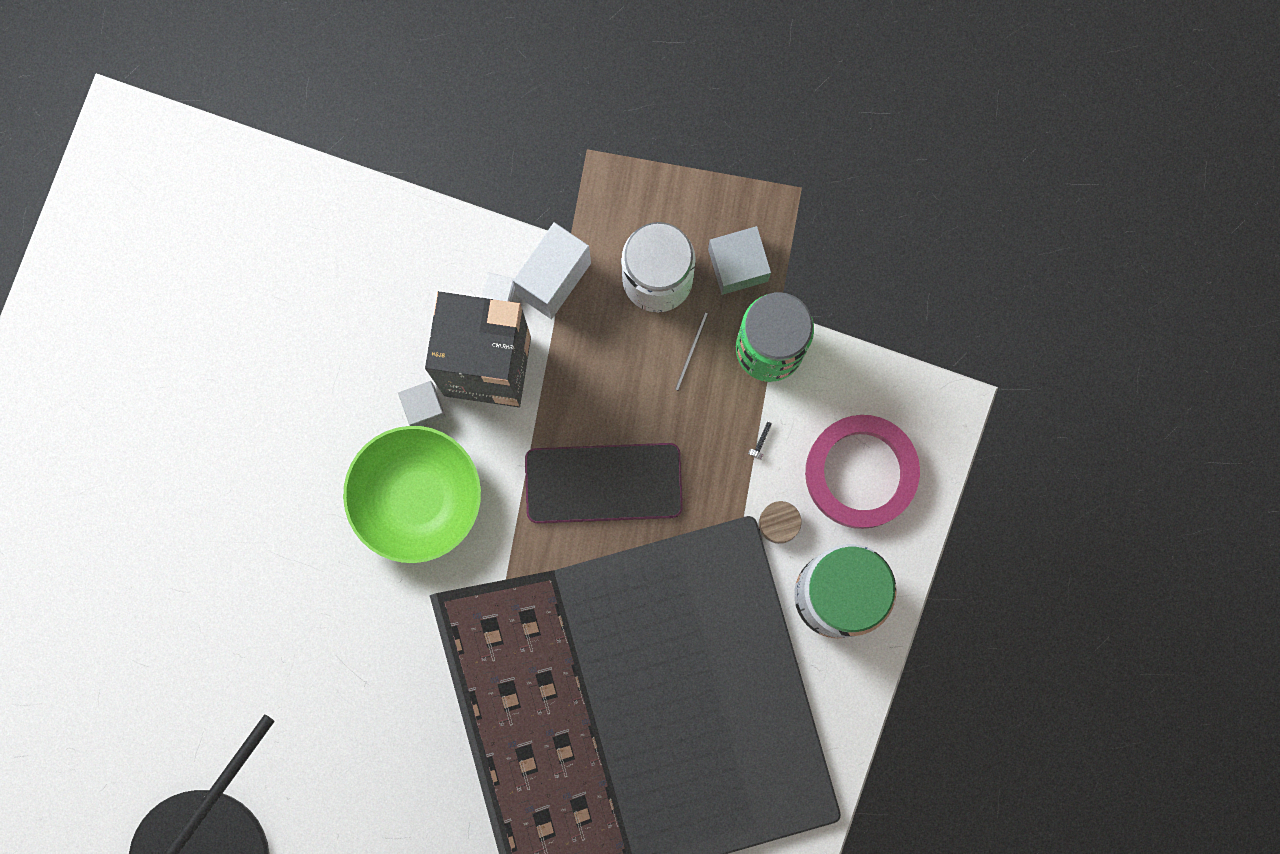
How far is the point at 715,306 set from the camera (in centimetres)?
205.8

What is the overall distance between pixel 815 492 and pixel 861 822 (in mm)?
852

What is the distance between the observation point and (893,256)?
9.227ft

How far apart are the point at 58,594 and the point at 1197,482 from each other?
150.3cm

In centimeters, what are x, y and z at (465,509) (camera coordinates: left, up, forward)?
(16.7, -7.9, 201.5)

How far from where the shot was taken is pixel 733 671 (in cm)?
200.5

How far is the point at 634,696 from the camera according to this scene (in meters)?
2.001

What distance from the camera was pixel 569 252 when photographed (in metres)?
1.975

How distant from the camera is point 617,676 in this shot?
200.4 centimetres

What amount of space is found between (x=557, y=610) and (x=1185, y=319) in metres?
1.181

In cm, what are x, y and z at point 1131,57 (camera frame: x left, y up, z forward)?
(-66.5, 50.0, 284.4)

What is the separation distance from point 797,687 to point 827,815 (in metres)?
0.123

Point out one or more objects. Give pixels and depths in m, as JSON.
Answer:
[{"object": "jar", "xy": [845, 591], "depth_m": 1.874}]

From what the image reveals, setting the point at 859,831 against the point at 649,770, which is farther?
the point at 859,831

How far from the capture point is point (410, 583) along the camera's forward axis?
2.027m

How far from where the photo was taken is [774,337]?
191.3 cm

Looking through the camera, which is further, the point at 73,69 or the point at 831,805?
the point at 73,69
